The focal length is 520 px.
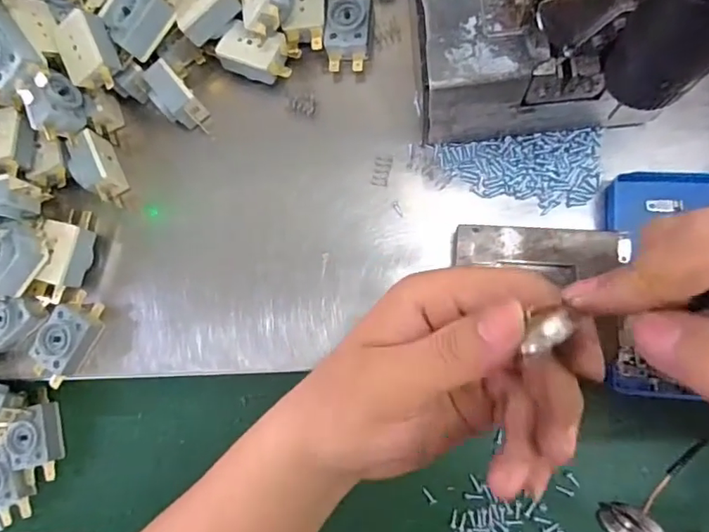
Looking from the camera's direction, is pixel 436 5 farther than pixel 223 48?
No

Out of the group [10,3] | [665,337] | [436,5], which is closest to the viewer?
[665,337]

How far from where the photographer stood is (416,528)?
0.305 m

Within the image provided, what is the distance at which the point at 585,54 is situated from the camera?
23.0 cm

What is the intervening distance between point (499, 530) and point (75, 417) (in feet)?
0.907

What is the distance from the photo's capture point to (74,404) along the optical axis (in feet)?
1.127

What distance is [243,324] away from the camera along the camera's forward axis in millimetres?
310

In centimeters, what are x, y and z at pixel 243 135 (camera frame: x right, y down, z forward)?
(-7.1, -8.4, 33.1)

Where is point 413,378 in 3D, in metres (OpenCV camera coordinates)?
(0.020, 0.039, 0.182)

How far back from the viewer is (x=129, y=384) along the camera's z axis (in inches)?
13.30

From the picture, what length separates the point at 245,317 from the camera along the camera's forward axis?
310mm

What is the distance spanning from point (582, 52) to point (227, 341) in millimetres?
238

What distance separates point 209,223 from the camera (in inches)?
12.74

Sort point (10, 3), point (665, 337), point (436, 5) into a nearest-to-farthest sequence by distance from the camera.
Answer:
point (665, 337), point (436, 5), point (10, 3)

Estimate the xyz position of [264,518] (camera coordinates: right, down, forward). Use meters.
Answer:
(-0.041, 0.115, 0.239)

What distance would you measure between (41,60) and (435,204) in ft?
0.792

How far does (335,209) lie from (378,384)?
148mm

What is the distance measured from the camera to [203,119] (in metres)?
0.331

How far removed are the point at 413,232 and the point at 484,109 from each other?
3.12 inches

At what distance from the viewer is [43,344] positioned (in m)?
0.305

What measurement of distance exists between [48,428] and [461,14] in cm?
34.2

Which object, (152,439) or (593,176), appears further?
(152,439)

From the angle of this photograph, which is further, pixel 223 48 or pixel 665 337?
pixel 223 48
